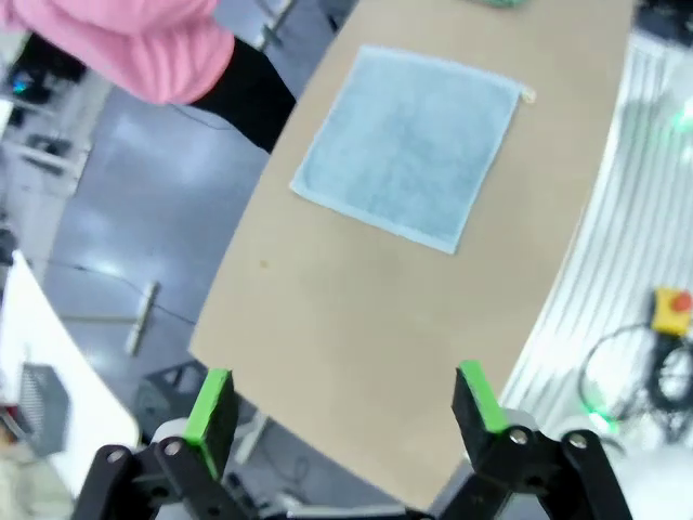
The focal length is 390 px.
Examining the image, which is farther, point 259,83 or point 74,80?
point 74,80

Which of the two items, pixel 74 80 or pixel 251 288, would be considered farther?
pixel 74 80

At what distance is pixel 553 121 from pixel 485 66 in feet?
0.554

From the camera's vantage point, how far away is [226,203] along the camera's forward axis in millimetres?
1968

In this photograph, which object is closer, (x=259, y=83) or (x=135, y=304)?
(x=259, y=83)

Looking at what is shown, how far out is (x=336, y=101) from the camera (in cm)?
75.0

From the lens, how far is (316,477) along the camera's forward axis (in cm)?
162.4

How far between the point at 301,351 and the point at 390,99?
505 millimetres

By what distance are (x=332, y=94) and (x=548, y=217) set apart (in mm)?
482

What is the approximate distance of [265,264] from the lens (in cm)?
76.3

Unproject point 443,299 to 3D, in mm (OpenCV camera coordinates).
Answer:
(157, 52, 623)

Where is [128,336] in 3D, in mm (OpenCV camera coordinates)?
(-1373, 435, 2191)

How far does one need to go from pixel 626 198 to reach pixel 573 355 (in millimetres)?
328

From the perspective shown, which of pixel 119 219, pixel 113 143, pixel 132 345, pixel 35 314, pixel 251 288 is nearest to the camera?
pixel 251 288

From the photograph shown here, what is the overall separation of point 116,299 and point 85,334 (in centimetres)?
51.0

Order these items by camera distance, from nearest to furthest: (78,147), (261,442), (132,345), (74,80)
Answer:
(261,442)
(132,345)
(78,147)
(74,80)

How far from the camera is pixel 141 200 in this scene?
227.5cm

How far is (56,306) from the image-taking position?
2.624 meters

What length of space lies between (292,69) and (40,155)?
2.187 metres

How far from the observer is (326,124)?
751mm

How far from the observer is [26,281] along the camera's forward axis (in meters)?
1.266

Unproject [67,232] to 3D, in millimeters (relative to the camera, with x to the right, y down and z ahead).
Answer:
(-2285, -286, 2652)

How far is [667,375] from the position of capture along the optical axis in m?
0.549
